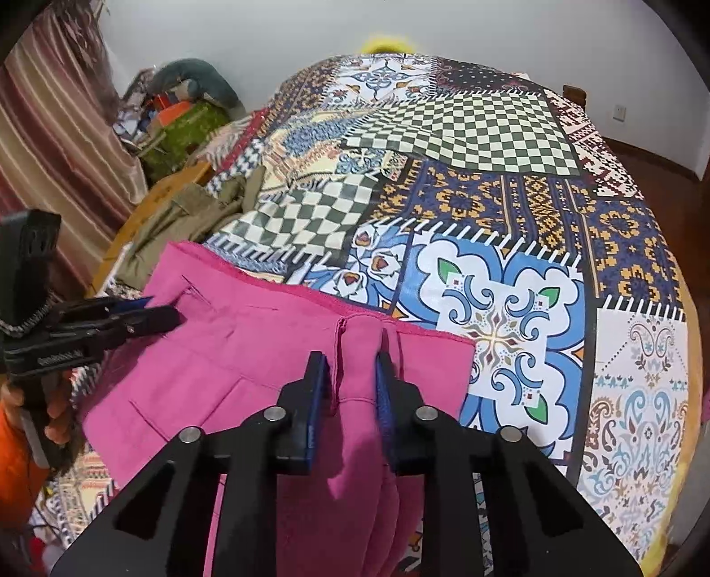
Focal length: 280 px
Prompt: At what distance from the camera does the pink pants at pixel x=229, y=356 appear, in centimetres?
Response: About 14.5 cm.

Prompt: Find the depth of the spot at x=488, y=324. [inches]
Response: About 6.1 in.

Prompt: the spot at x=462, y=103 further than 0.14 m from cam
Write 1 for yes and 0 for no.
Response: 1

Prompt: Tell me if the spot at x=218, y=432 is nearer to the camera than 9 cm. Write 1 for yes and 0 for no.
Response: 1

